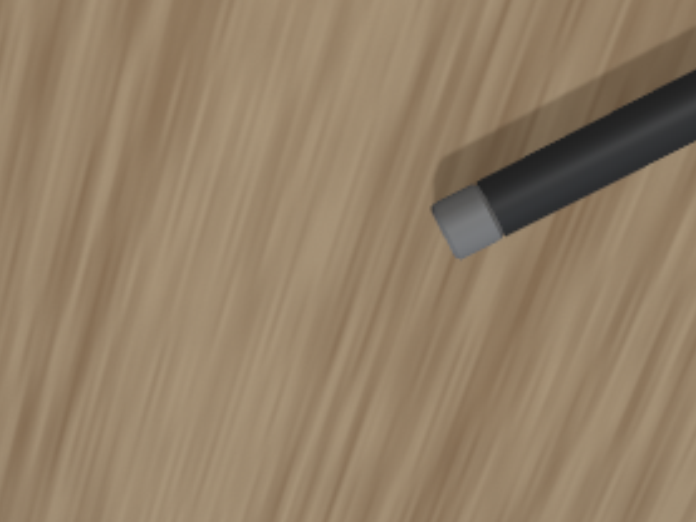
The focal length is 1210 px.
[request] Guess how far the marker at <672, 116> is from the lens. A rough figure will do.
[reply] 28 centimetres.
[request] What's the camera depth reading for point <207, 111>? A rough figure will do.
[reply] 28 centimetres.
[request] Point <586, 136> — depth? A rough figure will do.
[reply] 28 centimetres.
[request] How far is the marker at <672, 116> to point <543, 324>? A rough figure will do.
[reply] 6 centimetres.
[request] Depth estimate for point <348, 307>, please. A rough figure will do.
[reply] 30 centimetres.
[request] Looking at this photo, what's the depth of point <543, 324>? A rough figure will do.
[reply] 31 centimetres.
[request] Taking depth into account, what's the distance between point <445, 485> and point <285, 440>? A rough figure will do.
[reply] 4 centimetres.
